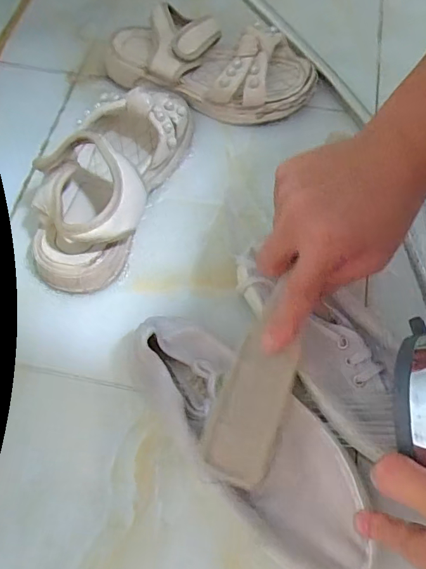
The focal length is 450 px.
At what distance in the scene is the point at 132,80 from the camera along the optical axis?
0.446 metres

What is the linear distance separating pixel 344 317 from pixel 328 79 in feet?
0.840

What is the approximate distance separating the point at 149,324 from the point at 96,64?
293mm

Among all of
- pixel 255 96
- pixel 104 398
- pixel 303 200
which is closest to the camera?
pixel 303 200

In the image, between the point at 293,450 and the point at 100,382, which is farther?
the point at 100,382

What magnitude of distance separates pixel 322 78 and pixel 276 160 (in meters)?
0.102

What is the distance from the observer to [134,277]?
36.1 centimetres

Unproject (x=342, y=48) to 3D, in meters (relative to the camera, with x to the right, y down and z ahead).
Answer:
(0.141, -0.256, 0.493)

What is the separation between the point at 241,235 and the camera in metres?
0.378

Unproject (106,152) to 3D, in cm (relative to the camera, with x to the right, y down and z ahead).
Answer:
(-7.8, -9.7, 33.1)

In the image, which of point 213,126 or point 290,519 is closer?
point 290,519

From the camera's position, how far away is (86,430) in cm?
31.3

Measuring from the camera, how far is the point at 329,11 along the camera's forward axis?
494 millimetres

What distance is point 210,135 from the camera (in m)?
0.426

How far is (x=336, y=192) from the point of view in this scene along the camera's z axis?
24.9 centimetres

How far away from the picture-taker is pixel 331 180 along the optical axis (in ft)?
0.834

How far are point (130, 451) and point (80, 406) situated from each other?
4.8cm

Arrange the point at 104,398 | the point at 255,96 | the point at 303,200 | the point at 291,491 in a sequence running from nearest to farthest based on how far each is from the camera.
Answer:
the point at 303,200
the point at 291,491
the point at 104,398
the point at 255,96

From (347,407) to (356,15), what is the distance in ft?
1.417

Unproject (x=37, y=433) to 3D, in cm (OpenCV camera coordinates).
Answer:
(-12.2, 10.3, 31.3)

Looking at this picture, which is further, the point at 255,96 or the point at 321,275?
the point at 255,96

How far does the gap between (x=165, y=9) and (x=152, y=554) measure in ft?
1.514

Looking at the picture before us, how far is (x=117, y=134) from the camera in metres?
0.406
